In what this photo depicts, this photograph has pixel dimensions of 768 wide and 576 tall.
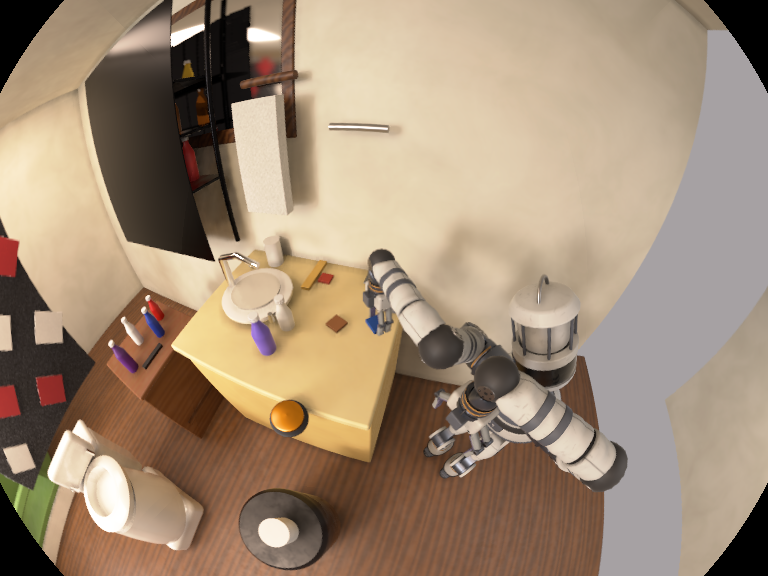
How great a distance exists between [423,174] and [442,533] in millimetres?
1757

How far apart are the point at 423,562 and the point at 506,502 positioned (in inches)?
23.63

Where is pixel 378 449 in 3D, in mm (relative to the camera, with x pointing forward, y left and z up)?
(1338, 33, -960)

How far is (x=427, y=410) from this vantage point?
5.059 feet

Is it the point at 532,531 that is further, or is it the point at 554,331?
the point at 532,531

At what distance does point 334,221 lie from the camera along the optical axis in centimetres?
106.5

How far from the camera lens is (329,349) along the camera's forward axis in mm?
867

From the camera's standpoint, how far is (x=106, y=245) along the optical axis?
5.113 feet

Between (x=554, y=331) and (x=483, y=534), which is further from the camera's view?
(x=483, y=534)

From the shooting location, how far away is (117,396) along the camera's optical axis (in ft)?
3.973

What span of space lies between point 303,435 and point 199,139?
5.209 feet

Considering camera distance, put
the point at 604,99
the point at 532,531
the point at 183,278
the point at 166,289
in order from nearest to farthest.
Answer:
the point at 604,99 < the point at 532,531 < the point at 183,278 < the point at 166,289

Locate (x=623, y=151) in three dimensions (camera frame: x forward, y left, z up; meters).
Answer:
(0.543, -0.847, 0.483)

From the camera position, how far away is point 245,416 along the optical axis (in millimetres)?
1368

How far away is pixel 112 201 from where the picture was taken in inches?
38.42

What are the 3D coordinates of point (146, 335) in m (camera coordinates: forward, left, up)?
(1.023, 1.355, -0.271)

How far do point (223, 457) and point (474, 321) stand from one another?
1.710 m

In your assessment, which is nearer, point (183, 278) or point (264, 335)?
point (264, 335)

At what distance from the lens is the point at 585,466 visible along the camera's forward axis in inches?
8.74

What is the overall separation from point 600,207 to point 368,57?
0.981 m

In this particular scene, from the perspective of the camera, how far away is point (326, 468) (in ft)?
4.013

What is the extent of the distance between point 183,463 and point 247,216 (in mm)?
1621

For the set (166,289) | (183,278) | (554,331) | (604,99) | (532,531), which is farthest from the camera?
(166,289)
